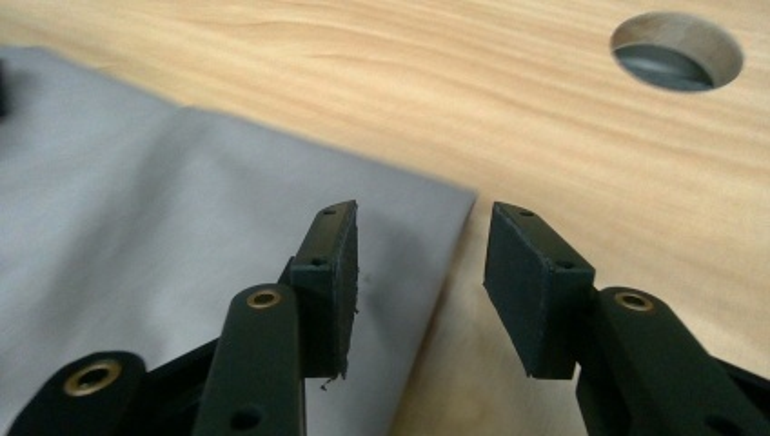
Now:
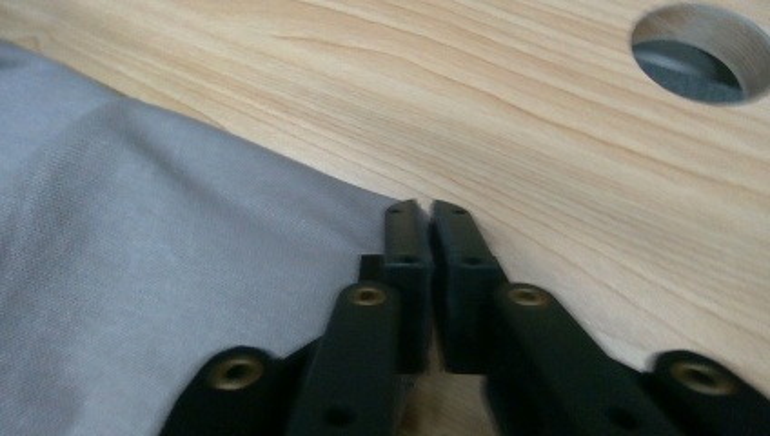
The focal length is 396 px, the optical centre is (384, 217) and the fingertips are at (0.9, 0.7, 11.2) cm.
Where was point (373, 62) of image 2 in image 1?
[391, 72]
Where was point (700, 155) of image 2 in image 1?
[675, 133]
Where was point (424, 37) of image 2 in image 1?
[433, 50]
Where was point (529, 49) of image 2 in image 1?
[523, 56]
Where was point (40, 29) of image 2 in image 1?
[117, 60]
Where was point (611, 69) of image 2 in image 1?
[594, 68]
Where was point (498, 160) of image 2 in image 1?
[501, 143]
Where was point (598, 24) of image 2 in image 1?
[582, 33]
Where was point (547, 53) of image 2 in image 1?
[539, 58]
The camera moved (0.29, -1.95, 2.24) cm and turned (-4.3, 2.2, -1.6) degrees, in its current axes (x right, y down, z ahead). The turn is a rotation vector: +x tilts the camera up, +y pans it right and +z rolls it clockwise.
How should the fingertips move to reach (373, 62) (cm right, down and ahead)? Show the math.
In image 1: (391, 72)
Lens distortion: small
Corrected for the turn = (391, 72) rotated by (4.3, -2.2, 1.6) degrees = (380, 37)
Shift in y = 37 - 62 = -25 px
Pixels from centre = 37 - 217 = -180 px
Depth = (focal length · move down - pixels from centre · move ahead) / shift = (396 · (-1.95) - (-180) · 2.24) / (-25) = (-772.2 - (-403.2)) / (-25) = -369 / (-25) = 14.8 cm
Right of the camera = (x - centre x) · depth / focal length = (373 - 384) · 14.8 / 396 = -0.4 cm
Down from the camera = (y - centre y) · depth / focal length = (62 - 217) · 14.8 / 396 = -5.8 cm
From the fingertips = (right, down, depth) - fingertips = (-0.4, -5.8, 14.8) - (0.9, 0.7, 11.2) = (-1.3, -6.5, 3.6) cm
Between the fingers? no
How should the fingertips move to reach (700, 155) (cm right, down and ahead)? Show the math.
In image 1: (675, 133)
Lens distortion: small
Corrected for the turn = (675, 133) rotated by (4.3, -2.2, 1.6) degrees = (660, 112)
Shift in y = 112 - 155 = -43 px
Pixels from centre = 112 - 217 = -105 px
Depth = (focal length · move down - pixels from centre · move ahead) / shift = (396 · (-1.95) - (-105) · 2.24) / (-43) = (-772.2 - (-235.2)) / (-43) = -537 / (-43) = 12.5 cm
Right of the camera = (x - centre x) · depth / focal length = (700 - 384) · 12.5 / 396 = 10.0 cm
Down from the camera = (y - centre y) · depth / focal length = (155 - 217) · 12.5 / 396 = -2.0 cm
From the fingertips = (right, down, depth) - fingertips = (10.0, -2.0, 12.5) - (0.9, 0.7, 11.2) = (9.1, -2.7, 1.3) cm
Between the fingers? no
